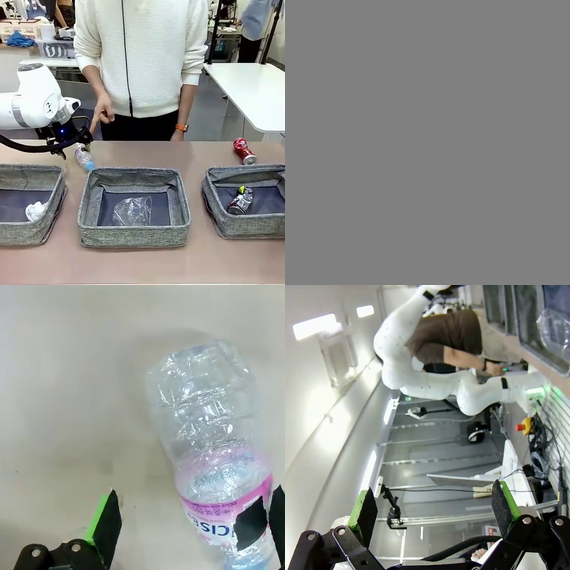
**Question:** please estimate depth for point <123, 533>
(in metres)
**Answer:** 0.184

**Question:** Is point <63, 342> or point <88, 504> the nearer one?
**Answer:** point <63, 342>

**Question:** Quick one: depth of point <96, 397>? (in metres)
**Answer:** 0.158

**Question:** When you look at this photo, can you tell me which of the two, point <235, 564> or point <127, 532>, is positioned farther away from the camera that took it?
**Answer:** point <127, 532>

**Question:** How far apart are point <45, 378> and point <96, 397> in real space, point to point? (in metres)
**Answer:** 0.033

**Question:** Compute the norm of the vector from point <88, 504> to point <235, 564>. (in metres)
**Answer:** 0.103

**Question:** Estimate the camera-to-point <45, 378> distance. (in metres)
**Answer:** 0.154

